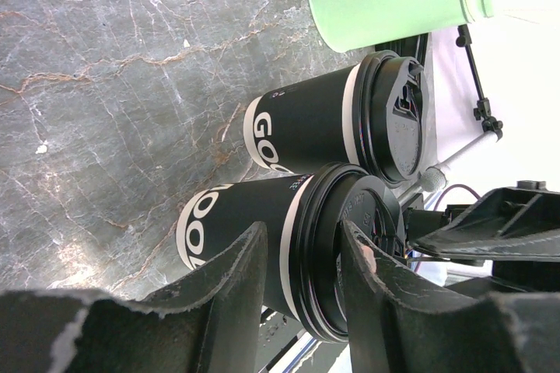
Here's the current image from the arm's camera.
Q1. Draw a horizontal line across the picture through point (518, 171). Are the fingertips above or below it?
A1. The fingertips appear below point (518, 171) in the picture.

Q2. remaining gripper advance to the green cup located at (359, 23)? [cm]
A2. It's 24.7 centimetres.

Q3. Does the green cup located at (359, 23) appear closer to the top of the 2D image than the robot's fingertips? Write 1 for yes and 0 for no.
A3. 1.

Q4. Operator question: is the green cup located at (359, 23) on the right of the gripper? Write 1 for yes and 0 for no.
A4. 1

